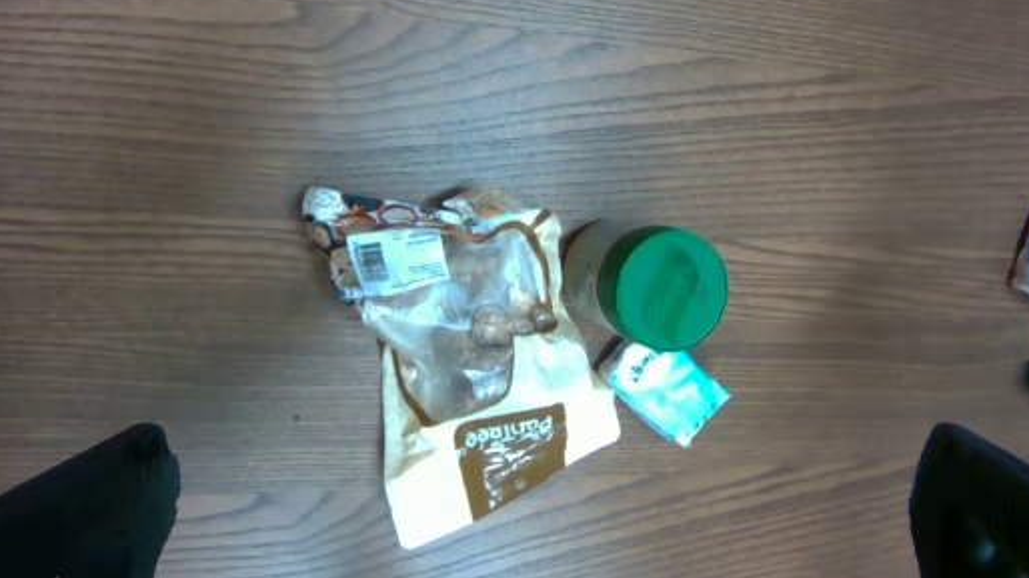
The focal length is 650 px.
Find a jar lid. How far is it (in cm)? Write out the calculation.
Location: (661, 277)
Edges: (601, 266), (723, 307)
Size in pixels = √((723 - 601)² + (307 - 266)²) = 129 px
True size ≈ 6.9 cm
Depth = focal length · true size / size in pixels = 650 · 6.9 / 129 = 34.8 cm
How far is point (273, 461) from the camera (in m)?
0.382
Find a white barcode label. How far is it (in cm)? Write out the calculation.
Location: (399, 257)
Edges: (356, 268), (442, 251)
Size in pixels = √((442 - 356)² + (268 - 251)²) = 88 px
True size ≈ 4.7 cm
Depth = focal length · true size / size in pixels = 650 · 4.7 / 88 = 34.7 cm
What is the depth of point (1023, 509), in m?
0.071
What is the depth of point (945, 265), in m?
0.490
